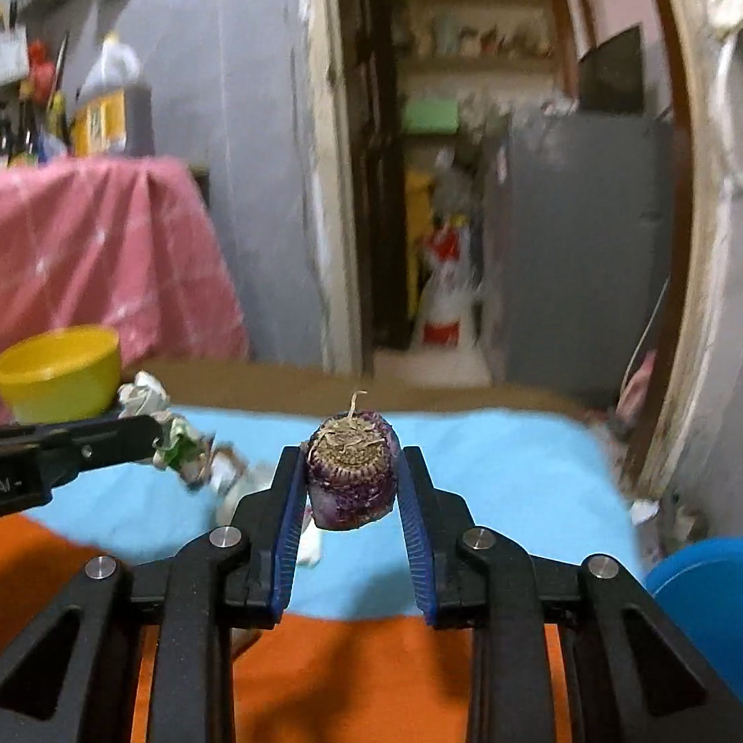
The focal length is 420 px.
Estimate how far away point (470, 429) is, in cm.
25.3
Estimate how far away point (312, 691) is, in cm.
11.8
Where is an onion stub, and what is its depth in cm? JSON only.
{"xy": [351, 472], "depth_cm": 11.3}
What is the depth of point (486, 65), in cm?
151.7
